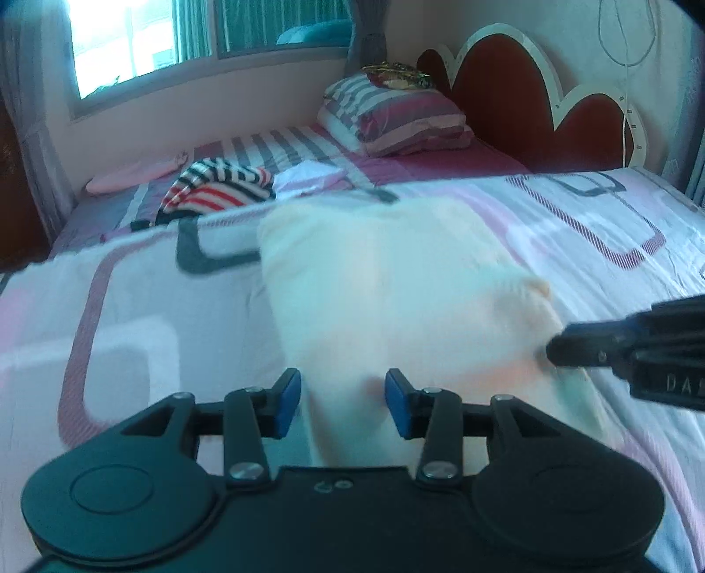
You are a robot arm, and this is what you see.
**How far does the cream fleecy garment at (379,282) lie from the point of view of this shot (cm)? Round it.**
I'd estimate 21 cm.

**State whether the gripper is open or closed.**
Open, with a gap between the fingers.

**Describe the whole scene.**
The view shows a bedroom with a pale cloth spread on a patterned bed cover in front of a dark gripper. Behind it is another bed surface with striped bedding, stacked pillows and a reddish-brown scalloped headboard. A bright window with curtains is at the upper left.

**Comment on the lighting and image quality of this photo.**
The picture is soft and slightly hazy with a cool tint, and the window is overexposed.

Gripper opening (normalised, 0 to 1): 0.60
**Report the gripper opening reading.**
0.60 (normalised)

